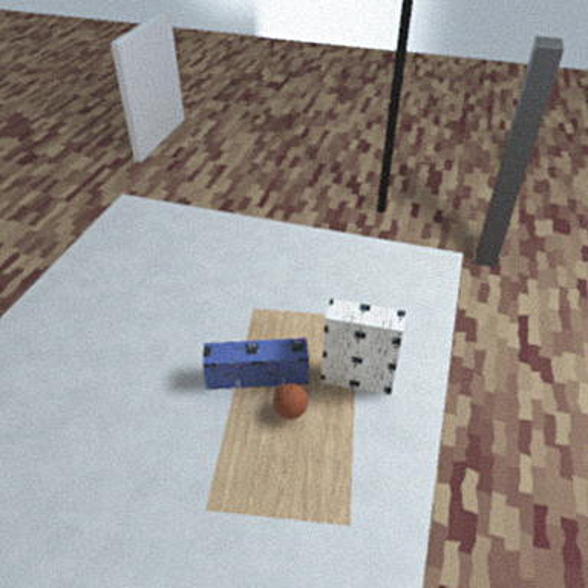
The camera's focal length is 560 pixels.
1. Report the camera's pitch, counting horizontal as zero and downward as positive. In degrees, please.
42
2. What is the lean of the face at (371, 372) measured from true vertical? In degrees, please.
0
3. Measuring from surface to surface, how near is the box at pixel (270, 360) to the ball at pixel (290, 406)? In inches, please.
1.4
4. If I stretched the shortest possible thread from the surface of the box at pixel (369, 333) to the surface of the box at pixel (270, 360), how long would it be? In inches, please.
1.1
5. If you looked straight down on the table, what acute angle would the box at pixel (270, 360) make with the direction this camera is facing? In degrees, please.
85
